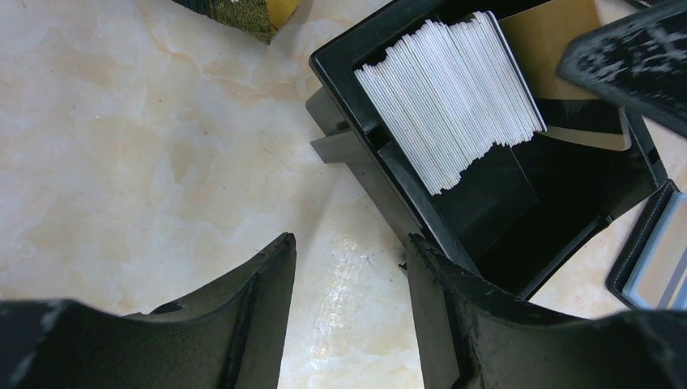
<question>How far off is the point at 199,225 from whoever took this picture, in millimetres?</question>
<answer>176mm</answer>
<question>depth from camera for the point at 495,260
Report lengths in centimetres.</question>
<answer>22.5cm</answer>
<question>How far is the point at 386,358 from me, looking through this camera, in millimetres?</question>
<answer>218mm</answer>
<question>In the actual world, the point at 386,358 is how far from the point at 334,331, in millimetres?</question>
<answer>41mm</answer>
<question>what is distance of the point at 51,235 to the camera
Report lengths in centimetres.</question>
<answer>15.6cm</answer>
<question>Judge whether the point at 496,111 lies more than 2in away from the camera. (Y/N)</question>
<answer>Y</answer>
